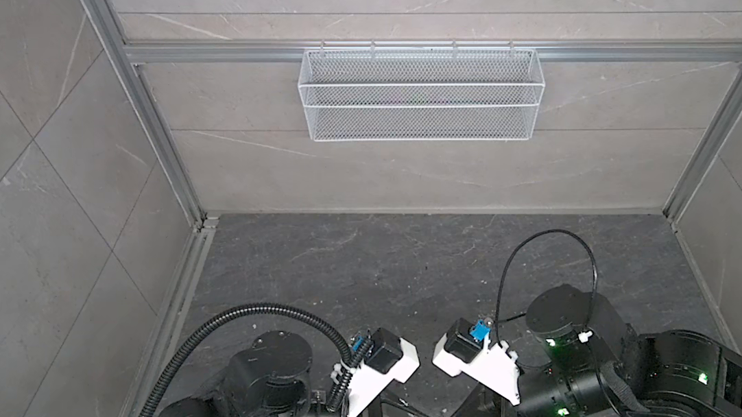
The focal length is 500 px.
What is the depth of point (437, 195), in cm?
122.6
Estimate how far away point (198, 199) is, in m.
1.23
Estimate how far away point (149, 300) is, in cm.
105.8
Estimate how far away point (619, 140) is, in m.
1.10
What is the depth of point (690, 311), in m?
1.05
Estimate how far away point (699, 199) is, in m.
1.20
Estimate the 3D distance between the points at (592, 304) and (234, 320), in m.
0.30
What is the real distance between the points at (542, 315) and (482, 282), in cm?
65.8
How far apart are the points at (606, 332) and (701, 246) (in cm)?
92.9
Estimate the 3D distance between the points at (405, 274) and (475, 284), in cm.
15.6
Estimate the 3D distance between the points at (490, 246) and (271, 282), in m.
0.51
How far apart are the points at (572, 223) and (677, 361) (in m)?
0.83
